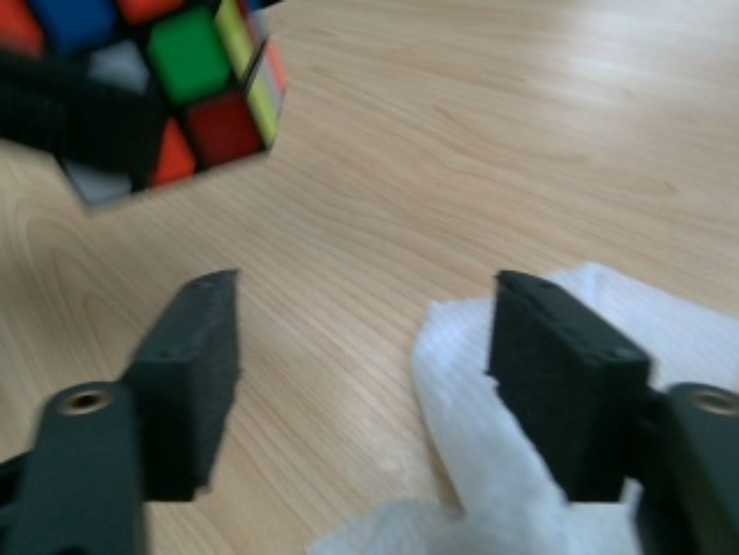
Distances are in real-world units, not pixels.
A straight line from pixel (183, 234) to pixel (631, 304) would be 8.0 inches long.
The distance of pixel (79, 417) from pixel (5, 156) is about 14.6 inches.
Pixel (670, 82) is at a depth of 12.1 inches.
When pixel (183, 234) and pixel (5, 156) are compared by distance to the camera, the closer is pixel (183, 234).
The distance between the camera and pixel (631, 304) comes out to 7.7 inches.
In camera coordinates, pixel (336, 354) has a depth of 7.4 inches.
